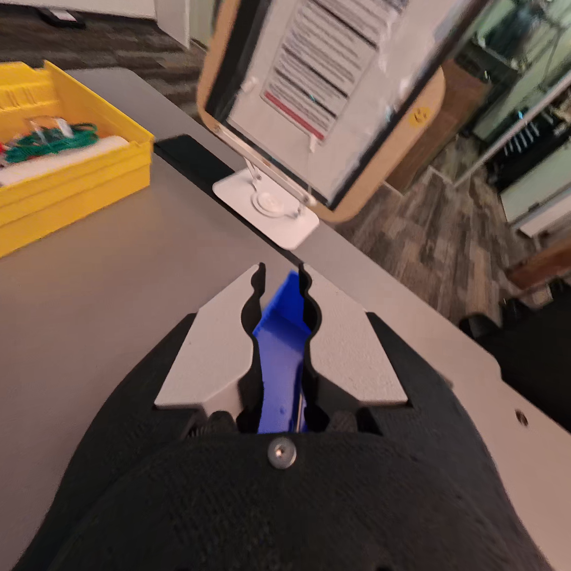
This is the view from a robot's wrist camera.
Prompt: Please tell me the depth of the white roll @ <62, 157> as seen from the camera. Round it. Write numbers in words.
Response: thirty-four centimetres

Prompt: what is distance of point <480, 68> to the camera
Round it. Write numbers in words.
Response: four hundred forty-seven centimetres

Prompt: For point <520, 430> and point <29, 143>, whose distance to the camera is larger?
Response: point <520, 430>

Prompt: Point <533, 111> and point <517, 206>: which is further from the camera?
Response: point <517, 206>

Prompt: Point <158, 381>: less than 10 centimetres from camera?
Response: yes

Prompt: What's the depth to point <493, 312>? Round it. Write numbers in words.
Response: two hundred centimetres

